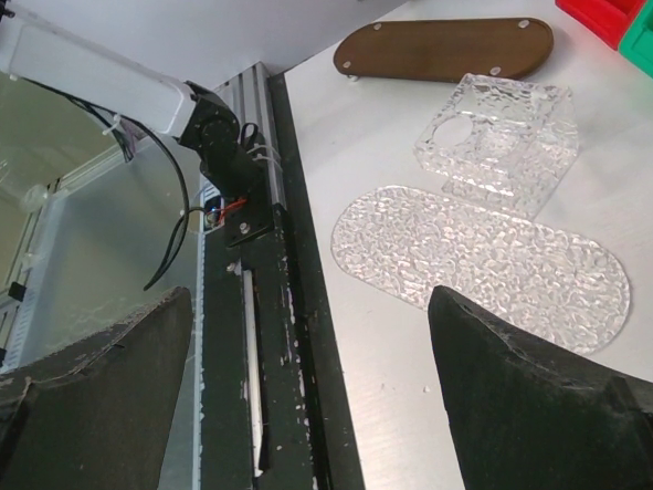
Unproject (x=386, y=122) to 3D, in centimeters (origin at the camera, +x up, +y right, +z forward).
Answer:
(15.6, 7.5, 60.6)

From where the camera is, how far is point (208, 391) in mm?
500

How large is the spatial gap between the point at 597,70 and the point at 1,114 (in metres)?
0.963

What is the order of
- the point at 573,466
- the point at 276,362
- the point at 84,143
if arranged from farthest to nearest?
the point at 84,143 > the point at 276,362 > the point at 573,466

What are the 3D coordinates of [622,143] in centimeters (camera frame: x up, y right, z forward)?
(9.3, 27.1, 43.8)

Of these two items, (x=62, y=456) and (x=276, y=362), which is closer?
(x=62, y=456)

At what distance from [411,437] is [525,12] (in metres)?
0.523

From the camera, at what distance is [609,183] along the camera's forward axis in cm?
42.3

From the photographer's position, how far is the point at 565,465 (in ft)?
0.232

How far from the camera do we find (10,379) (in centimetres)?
7.6

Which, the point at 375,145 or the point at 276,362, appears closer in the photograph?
the point at 276,362

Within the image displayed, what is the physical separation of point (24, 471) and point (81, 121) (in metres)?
0.980

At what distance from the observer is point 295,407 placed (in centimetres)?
44.3

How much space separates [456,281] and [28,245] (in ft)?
2.742

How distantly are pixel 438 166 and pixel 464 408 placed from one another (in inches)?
14.02

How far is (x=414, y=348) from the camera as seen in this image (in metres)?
0.423

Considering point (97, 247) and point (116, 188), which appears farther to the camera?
point (116, 188)

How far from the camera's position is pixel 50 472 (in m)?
0.067

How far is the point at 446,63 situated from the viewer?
57.3 centimetres

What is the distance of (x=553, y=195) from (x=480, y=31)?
250mm

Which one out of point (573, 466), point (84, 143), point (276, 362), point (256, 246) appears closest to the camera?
point (573, 466)

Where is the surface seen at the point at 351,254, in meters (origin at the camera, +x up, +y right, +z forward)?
(-0.011, 0.027, 0.515)

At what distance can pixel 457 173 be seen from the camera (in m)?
0.432
